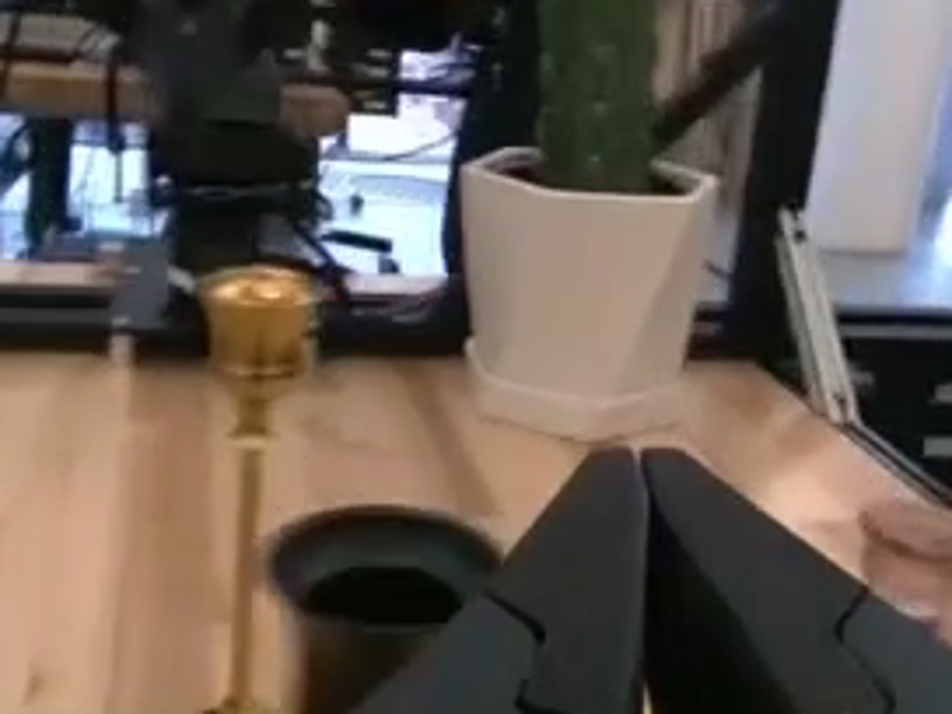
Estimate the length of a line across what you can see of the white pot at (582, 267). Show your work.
Physical size ~ 14.1 cm
Edge pixels: (558, 433), (586, 193)
Size in the image = sqrt((586 - 558)**2 + (433 - 193)**2) = 242 px
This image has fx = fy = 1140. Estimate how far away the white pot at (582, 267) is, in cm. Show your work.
Depth = focal length * physical size / size in the image = 1140 * 14.1 / 242 = 66.4 cm
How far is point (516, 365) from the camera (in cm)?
65.7
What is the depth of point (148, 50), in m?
0.369
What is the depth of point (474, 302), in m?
0.681
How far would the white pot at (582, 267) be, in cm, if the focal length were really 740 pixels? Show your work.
Depth = focal length * physical size / size in the image = 740 * 14.1 / 242 = 43.1 cm
